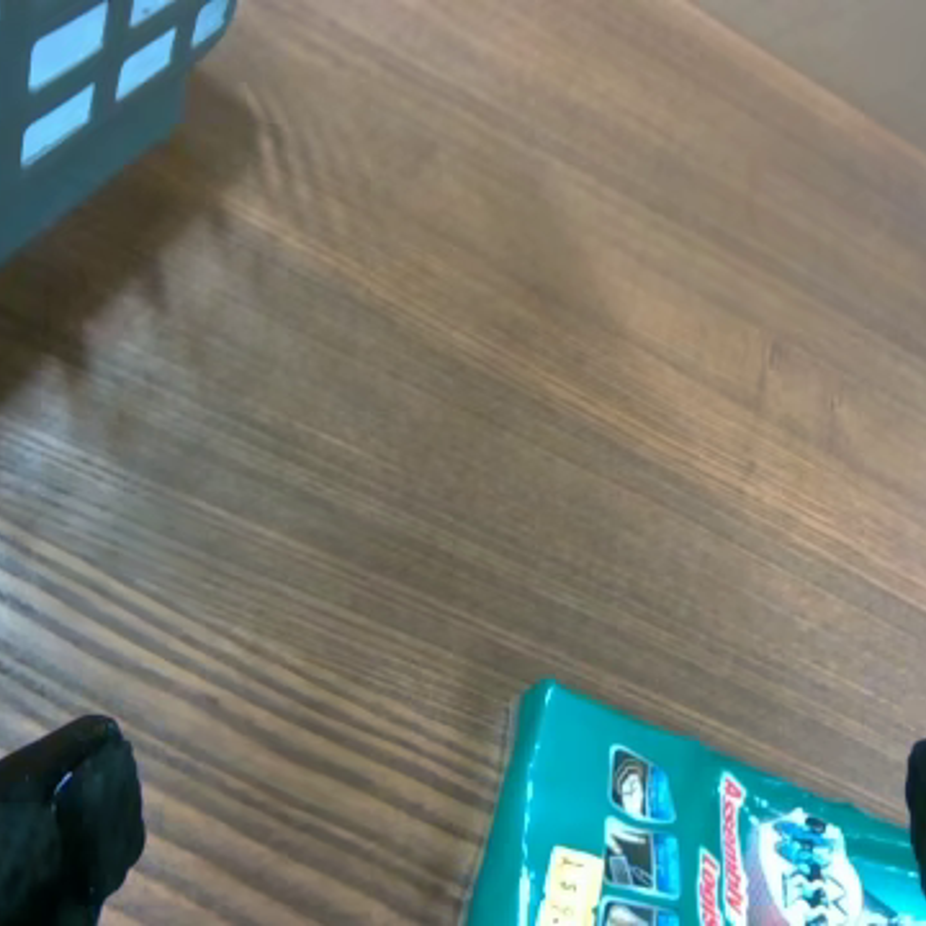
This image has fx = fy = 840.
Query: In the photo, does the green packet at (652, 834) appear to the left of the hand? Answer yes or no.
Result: no
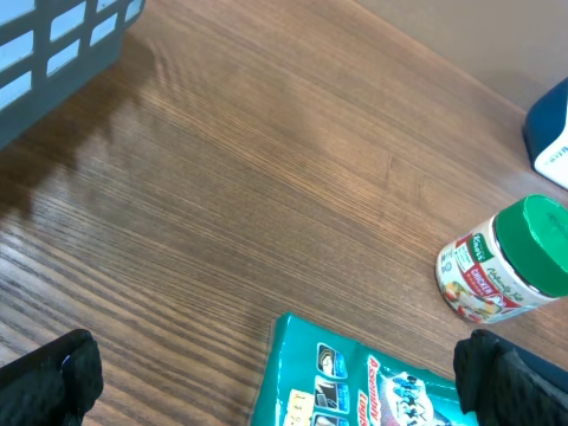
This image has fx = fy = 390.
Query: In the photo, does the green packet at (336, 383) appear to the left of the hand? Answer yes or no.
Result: no
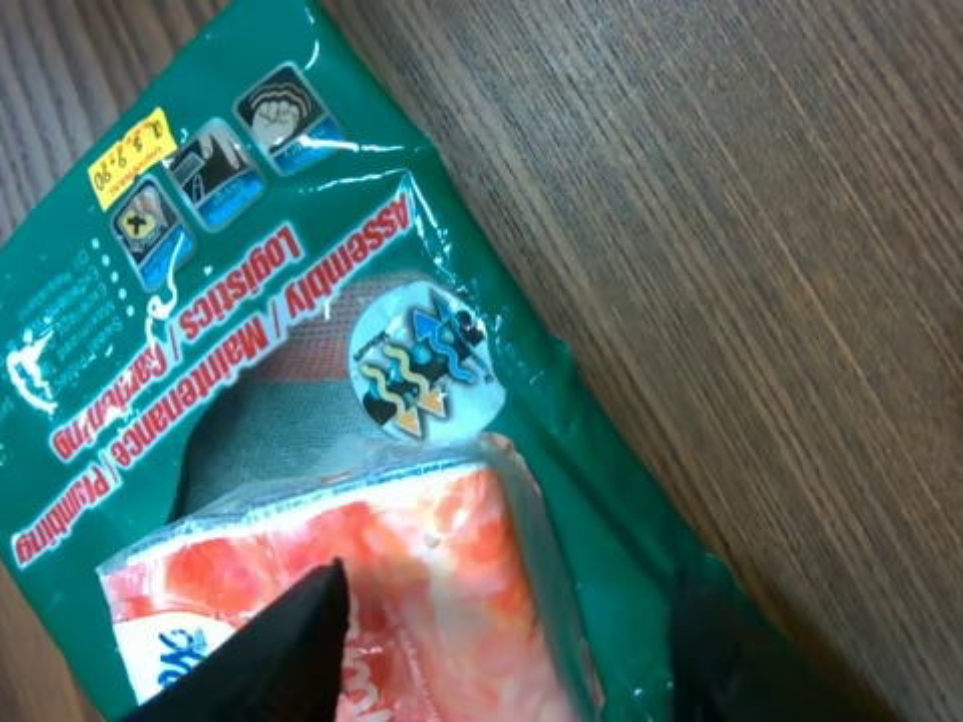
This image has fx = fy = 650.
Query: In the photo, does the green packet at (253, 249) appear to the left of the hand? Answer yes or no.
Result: yes
